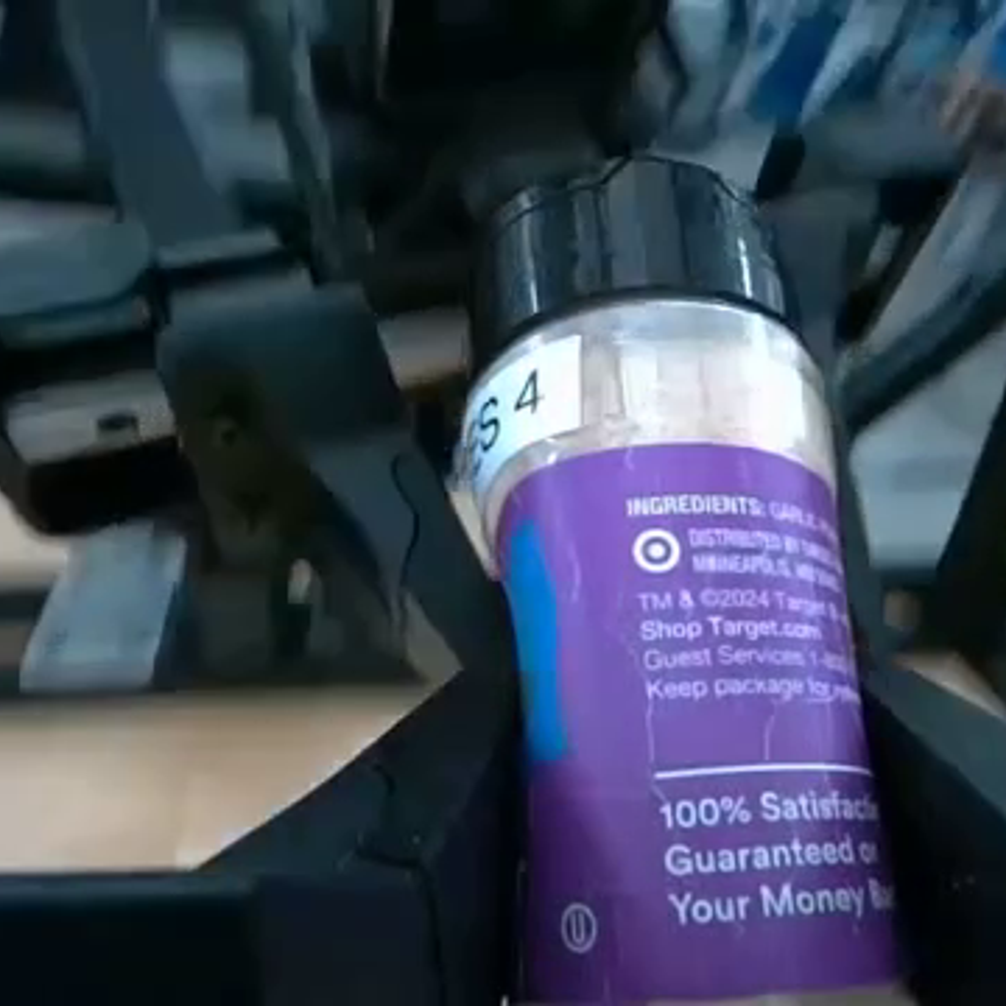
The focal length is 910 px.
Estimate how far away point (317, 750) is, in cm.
35.7
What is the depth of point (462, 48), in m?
0.15
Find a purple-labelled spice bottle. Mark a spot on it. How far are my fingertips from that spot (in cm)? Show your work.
Where the fingertips would meet: pixel (670, 671), depth ~ 11.0 cm
Purple-labelled spice bottle: pixel (691, 644), depth ~ 7.8 cm
Forward = object depth - fingertip depth = 7.8 - 11.0 = -3.2 cm
Right of the fingertips ~ -0.1 cm
Down from the fingertips ~ -0.8 cm
Total distance = sqrt(forward**2 + right**2 + down**2) = sqrt((-3.2)**2 + (-0.1)**2 + (-0.8)**2) = 3.3 cm
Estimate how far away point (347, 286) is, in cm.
13.0
